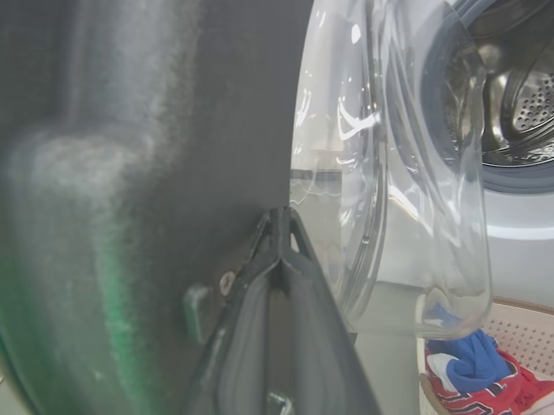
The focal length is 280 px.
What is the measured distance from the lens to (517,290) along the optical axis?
0.531 meters

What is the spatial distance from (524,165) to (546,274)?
21.3 centimetres

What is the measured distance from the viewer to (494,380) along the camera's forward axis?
14.43 inches

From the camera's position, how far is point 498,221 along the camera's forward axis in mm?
491

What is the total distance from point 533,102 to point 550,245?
424 millimetres

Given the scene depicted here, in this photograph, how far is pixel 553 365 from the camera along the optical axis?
465 millimetres

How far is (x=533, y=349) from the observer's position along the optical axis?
0.480 metres

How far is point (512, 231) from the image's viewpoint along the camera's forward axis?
0.485 m

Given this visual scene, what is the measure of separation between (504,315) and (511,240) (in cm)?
13.4

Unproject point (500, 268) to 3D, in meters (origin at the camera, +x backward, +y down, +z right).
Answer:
(-0.520, 0.116, 0.424)

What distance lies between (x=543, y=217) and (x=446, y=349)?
28.0 cm

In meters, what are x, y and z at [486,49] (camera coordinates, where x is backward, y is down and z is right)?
(-0.653, -0.390, 0.513)

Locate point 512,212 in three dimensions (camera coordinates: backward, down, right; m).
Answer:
(-0.475, 0.009, 0.410)

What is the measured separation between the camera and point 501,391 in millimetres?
365

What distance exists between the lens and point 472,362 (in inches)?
15.65

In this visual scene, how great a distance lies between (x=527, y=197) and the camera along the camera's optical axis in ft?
1.490

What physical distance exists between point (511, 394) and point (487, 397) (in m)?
0.042
